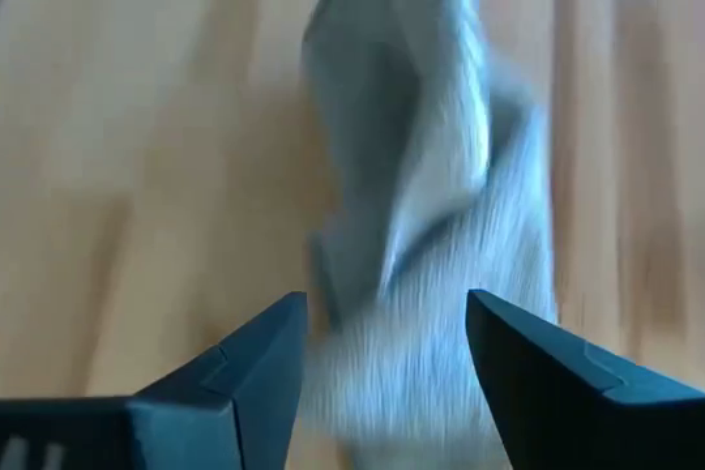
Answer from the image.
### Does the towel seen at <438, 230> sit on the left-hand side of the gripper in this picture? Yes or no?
no

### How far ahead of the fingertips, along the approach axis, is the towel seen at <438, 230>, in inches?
2.7 inches

